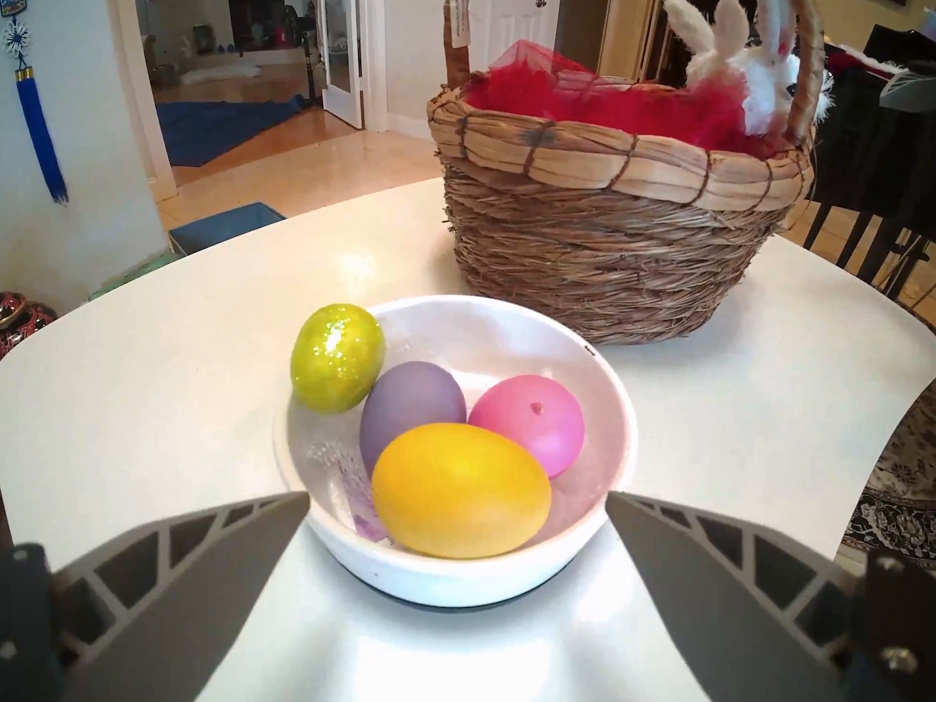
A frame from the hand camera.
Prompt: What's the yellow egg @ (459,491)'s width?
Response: About 5.4cm across.

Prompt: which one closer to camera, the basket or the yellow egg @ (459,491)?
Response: It looks like the yellow egg is nearer.

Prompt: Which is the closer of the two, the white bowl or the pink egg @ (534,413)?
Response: I'd say the pink egg.

